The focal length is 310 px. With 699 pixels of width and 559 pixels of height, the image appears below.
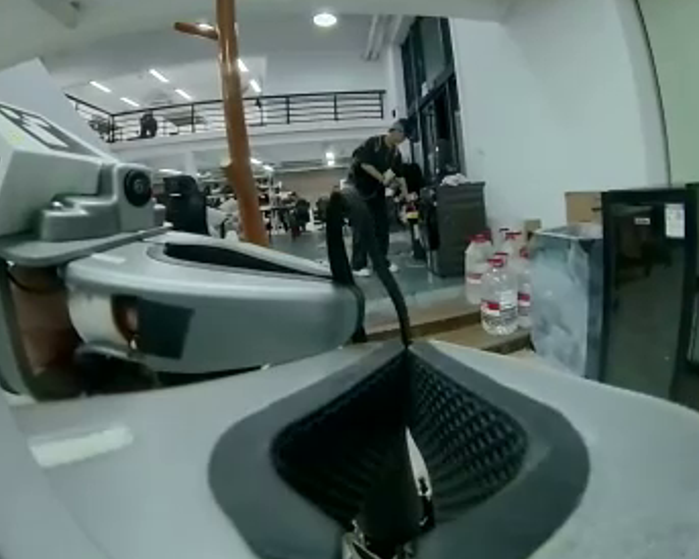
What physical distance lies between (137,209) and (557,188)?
96.20 inches

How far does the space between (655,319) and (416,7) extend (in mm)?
2539

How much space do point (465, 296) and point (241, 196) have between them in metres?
2.211

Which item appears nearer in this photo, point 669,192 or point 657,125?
point 669,192

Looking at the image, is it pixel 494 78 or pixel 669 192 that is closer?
pixel 669 192

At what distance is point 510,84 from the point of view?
2058 mm

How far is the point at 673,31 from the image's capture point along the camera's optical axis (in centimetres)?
71.0

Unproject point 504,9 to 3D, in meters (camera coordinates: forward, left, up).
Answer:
(1.728, -1.251, 2.228)

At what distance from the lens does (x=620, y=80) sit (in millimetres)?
1054

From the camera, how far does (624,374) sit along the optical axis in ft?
3.051

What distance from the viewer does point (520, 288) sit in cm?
186.9

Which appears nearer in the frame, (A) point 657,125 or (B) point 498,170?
(A) point 657,125

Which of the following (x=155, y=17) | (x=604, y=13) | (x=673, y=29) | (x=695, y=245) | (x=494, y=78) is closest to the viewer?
(x=695, y=245)

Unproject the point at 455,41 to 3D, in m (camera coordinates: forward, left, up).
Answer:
(2.783, -1.185, 2.765)

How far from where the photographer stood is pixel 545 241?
1490 millimetres

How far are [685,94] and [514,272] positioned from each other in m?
1.480

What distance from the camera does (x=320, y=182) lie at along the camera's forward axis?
5899 mm

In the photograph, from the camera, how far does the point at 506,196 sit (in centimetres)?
259.3

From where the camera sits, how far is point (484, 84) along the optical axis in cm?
246.9

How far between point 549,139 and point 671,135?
908mm

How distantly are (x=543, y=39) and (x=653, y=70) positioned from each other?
0.888 metres

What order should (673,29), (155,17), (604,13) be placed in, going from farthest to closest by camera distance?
(155,17) > (604,13) > (673,29)

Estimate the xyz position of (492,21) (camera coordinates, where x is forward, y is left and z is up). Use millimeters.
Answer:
(1909, -1211, 2241)
